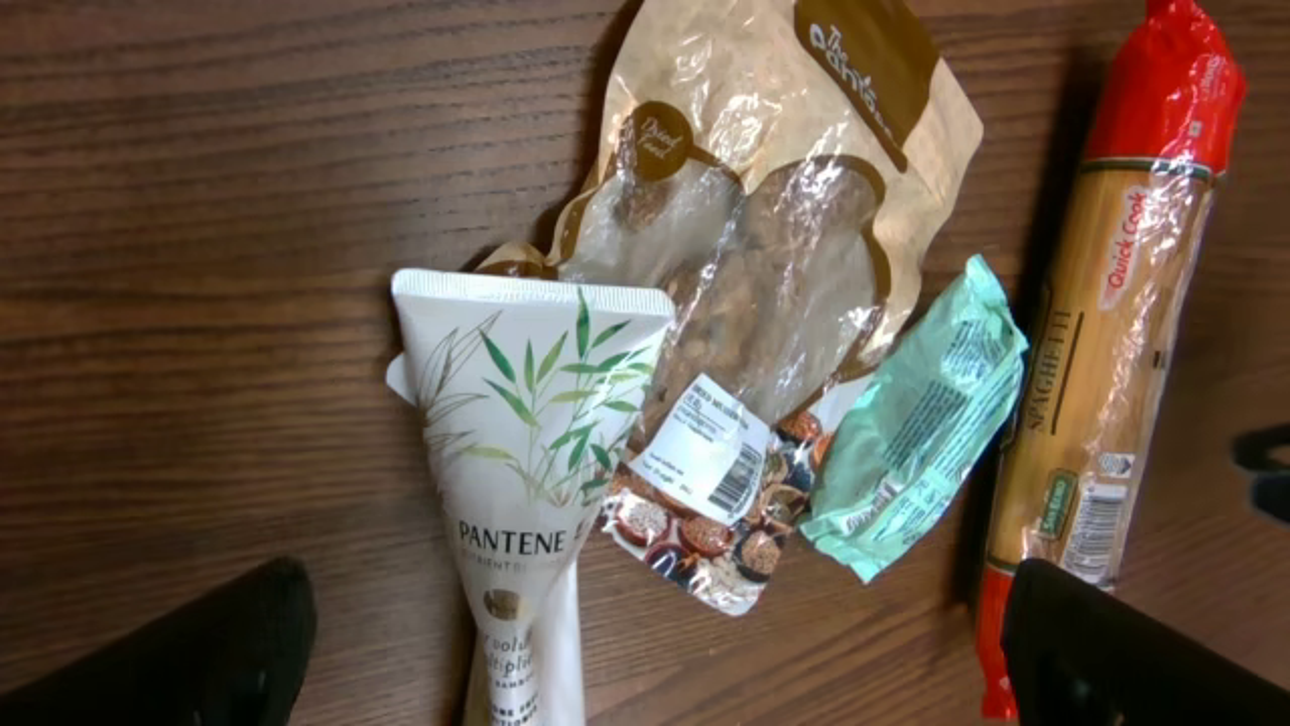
<question>In the image, which direction should the green packet at (x=930, y=412) be nudged to increase its distance from the tube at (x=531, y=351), left or right?</question>
<answer>right</answer>
<question>From the camera's viewpoint, on which side of the tube is the green packet at (x=930, y=412) located: left or right?</question>
<answer>right</answer>
